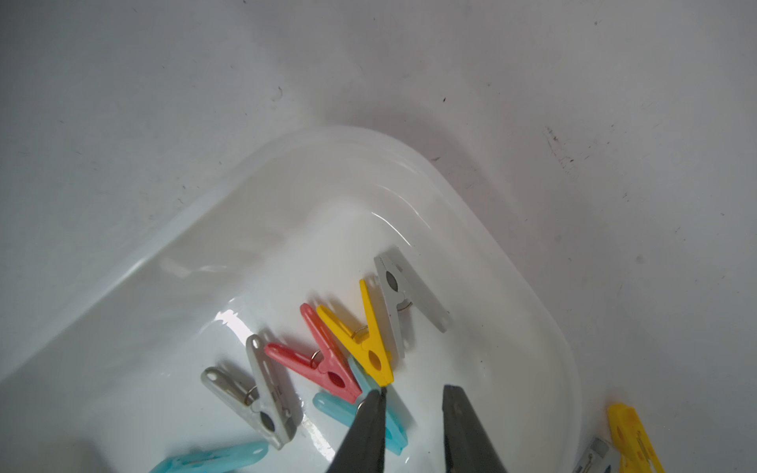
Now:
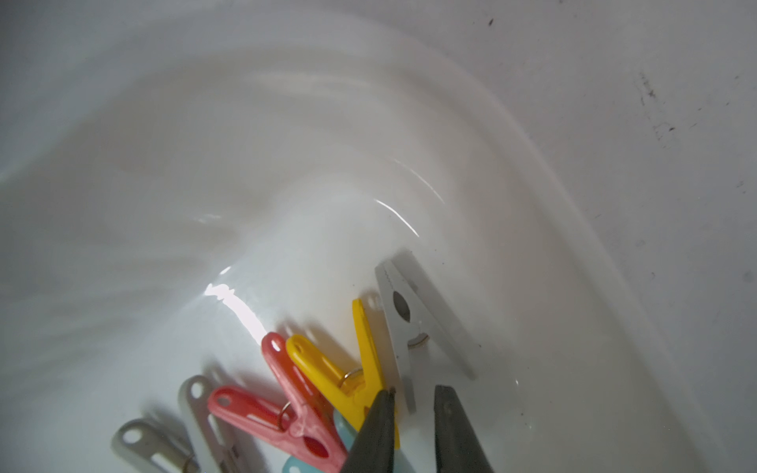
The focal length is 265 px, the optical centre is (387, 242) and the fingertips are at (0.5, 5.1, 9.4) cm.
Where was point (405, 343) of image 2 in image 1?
[395, 307]
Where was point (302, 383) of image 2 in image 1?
[327, 336]
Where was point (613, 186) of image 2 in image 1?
[533, 199]
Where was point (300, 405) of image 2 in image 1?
[326, 350]
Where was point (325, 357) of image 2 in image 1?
[341, 321]
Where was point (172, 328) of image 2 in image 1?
[239, 303]
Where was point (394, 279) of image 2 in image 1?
[387, 263]
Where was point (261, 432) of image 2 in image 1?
[299, 369]
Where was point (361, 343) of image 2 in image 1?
[364, 306]
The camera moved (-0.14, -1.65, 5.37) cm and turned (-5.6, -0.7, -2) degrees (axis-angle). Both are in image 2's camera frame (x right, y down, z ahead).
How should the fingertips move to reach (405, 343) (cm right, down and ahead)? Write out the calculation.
In image 1: (395, 307)
Lens distortion: small
With the camera's turn undone = (395, 307) rotated by (5.6, 0.7, 2) degrees = (396, 280)
Shift in y = 280 - 343 = -63 px
Pixels from centre = 280 - 242 = 38 px
Depth = (focal length * move down - pixels from centre * move ahead) / shift = (265 * (-1.65) - 38 * 5.37) / (-63) = (-437.25 - 204.06) / (-63) = -641.31 / (-63) = 10.2 cm
Right of the camera ≈ 0.7 cm
Down from the camera ≈ 3.6 cm
From the fingertips = (right, down, depth) - fingertips = (0.7, 3.6, 10.2) - (0.5, 5.1, 9.4) = (0.2, -1.5, 0.8) cm
Between the fingers? maybe
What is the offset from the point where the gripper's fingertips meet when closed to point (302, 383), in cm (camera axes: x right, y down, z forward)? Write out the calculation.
In image 1: (327, 336)
Lens distortion: small
With the camera's turn undone = (327, 336) rotated by (5.6, 0.7, 2) degrees = (329, 306)
Shift in y = 306 - 383 = -77 px
Pixels from centre = 306 - 242 = 64 px
Depth = (focal length * move down - pixels from centre * move ahead) / shift = (265 * (-1.65) - 64 * 5.37) / (-77) = (-437.25 - 343.68) / (-77) = -780.93 / (-77) = 10.1 cm
Right of the camera ≈ -3.2 cm
Down from the camera ≈ 5.0 cm
From the fingertips = (right, down, depth) - fingertips = (-3.2, 5.0, 10.1) - (0.5, 5.1, 9.4) = (-3.7, -0.1, 0.7) cm
Between the fingers? maybe
